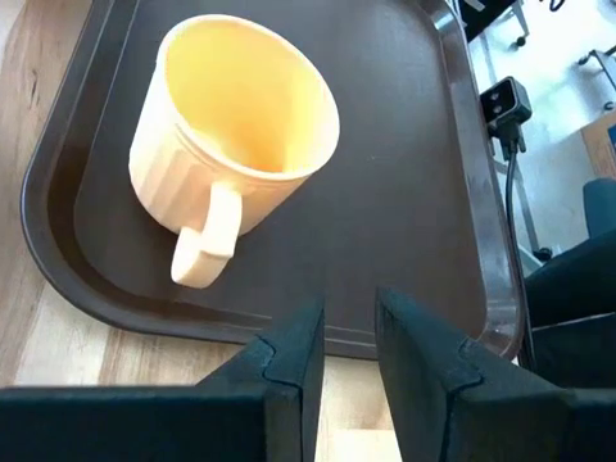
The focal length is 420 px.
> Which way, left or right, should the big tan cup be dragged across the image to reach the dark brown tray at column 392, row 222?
right
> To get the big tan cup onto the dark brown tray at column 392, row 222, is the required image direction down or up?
down
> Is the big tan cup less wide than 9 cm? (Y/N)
Y
